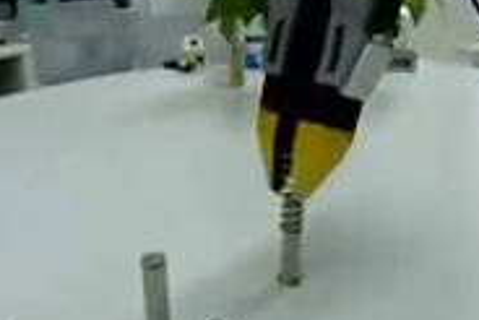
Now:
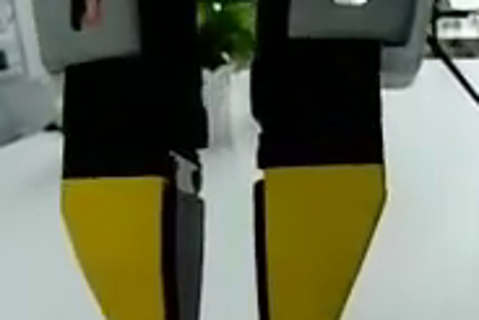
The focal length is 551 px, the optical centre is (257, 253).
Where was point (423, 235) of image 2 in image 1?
out of view
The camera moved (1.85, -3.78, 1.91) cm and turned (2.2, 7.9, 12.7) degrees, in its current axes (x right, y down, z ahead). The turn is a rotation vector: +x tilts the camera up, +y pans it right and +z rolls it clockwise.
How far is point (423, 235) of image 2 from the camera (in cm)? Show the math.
Match in image 1: out of view, so can't triangulate
Depth ≈ 46.2 cm
